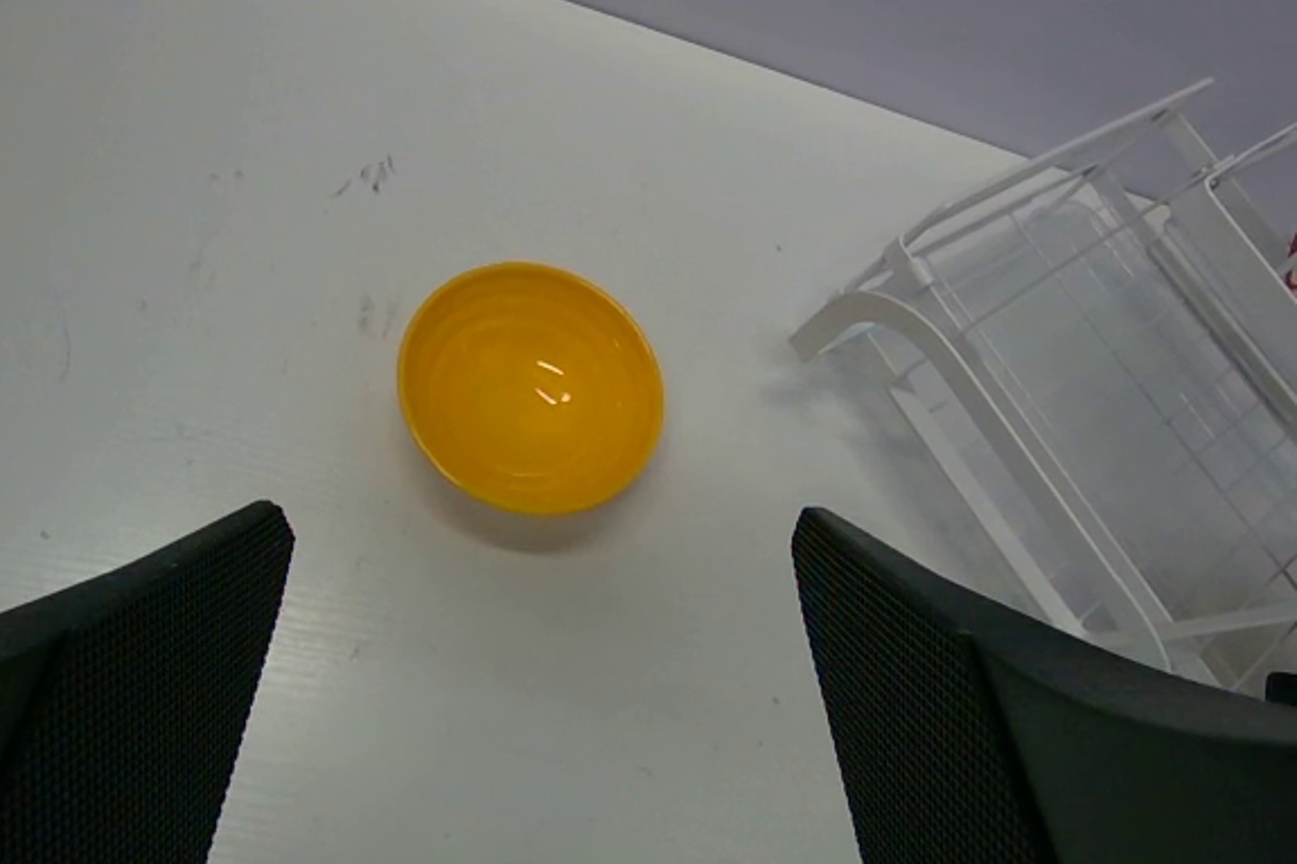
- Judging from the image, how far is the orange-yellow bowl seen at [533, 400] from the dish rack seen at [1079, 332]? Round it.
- 0.39 meters
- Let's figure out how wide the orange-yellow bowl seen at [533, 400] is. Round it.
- 0.12 meters
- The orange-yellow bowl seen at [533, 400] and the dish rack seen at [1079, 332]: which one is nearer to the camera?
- the orange-yellow bowl
